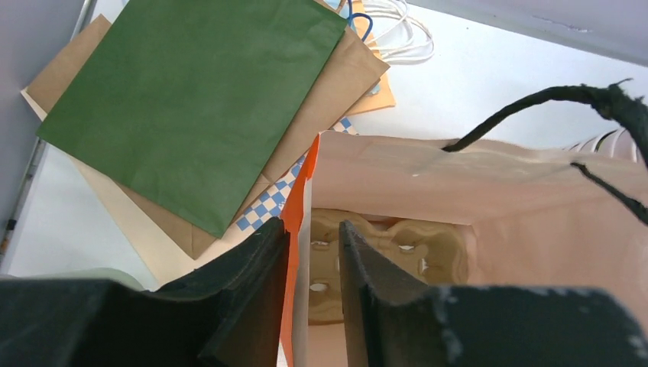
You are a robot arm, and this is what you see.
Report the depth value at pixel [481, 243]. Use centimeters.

Roughly 36.2 centimeters.

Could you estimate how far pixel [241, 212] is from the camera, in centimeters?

Depth: 34.8 centimeters.

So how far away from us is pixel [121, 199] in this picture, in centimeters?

The depth is 35.6 centimeters.

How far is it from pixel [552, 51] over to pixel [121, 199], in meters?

Around 0.640 meters.

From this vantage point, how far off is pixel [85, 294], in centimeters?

Looks like 3.4 centimeters.

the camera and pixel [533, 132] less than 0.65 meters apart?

Yes.

